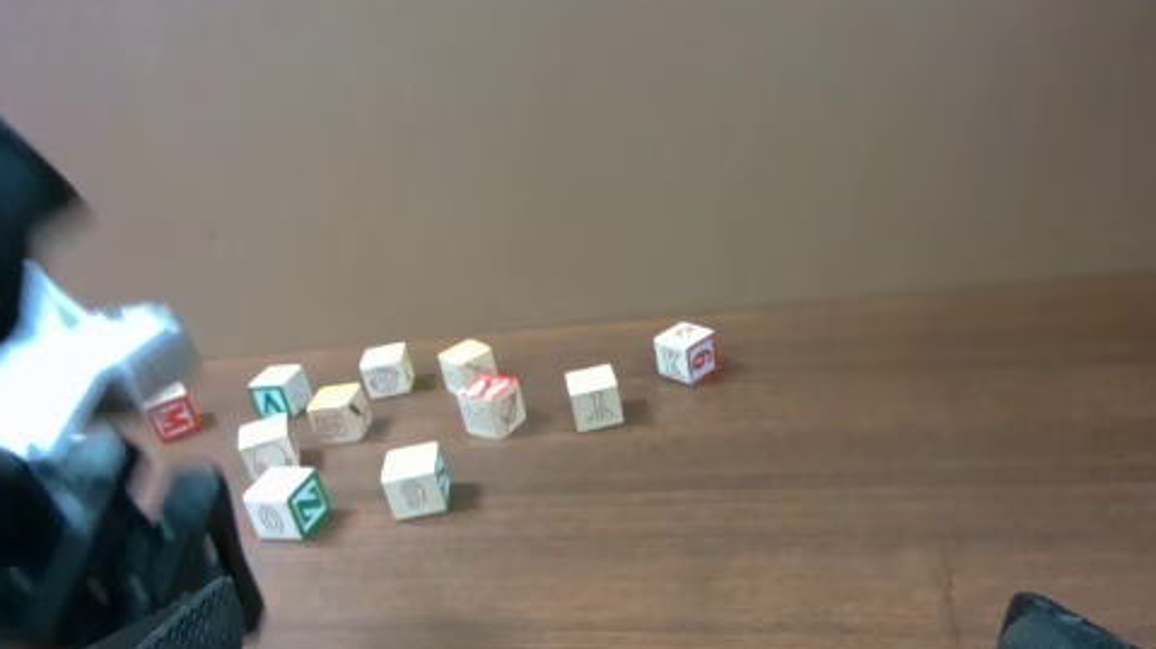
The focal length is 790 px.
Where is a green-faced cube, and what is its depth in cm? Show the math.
Location: (285, 498)
Opposite edges: (287, 466), (287, 539)
Size in pixels = 539 - 466 = 73 px
True size ≈ 4.0 cm
Depth = focal length * true size / size in pixels = 790 * 4.0 / 73 = 43.3 cm
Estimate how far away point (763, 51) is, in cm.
54.1
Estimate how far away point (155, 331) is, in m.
0.298
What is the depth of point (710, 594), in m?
0.350
